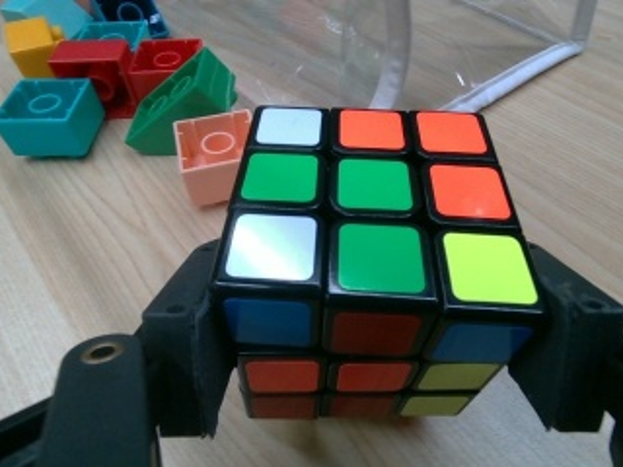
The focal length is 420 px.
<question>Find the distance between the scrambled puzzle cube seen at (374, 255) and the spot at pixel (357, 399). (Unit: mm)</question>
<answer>37</answer>
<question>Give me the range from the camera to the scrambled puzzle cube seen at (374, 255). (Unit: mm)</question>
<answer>71</answer>
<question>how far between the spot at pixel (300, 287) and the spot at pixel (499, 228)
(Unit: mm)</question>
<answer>38</answer>
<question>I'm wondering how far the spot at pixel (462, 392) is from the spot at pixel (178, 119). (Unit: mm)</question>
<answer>153</answer>
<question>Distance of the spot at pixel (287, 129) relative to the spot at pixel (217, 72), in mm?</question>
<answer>114</answer>
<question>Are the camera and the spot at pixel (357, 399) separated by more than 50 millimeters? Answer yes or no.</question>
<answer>yes</answer>
